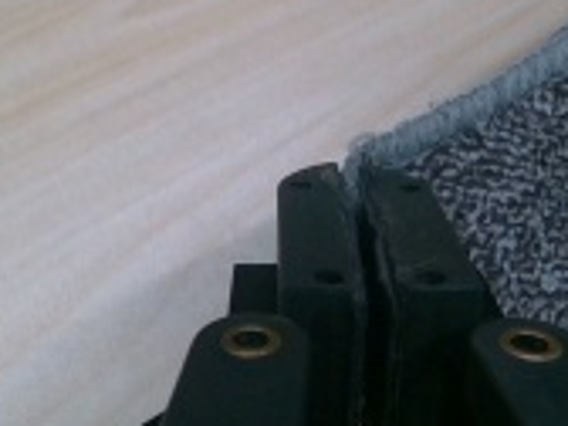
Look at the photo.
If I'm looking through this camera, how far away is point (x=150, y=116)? Roughly 0.178 metres.
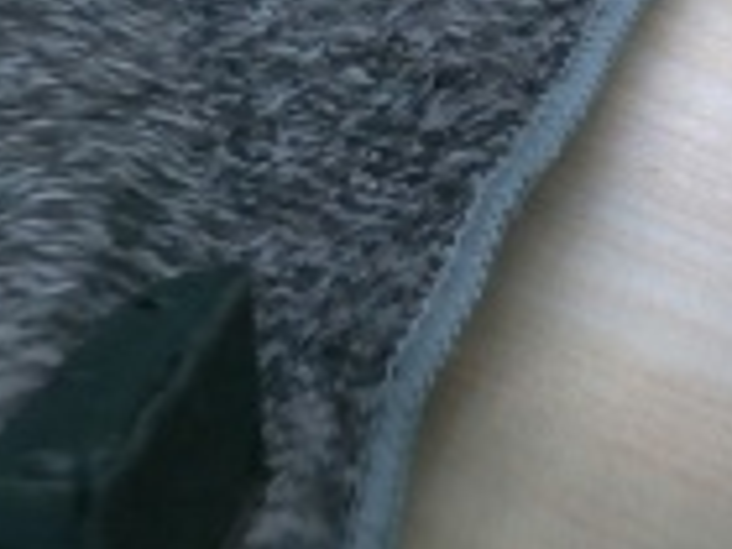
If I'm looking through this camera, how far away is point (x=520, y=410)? Roughly 0.130 metres.
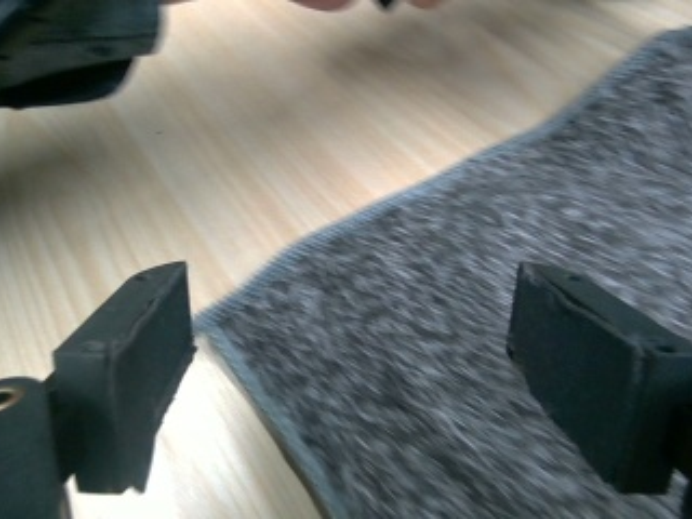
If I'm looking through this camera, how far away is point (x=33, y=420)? Roughly 0.054 metres.
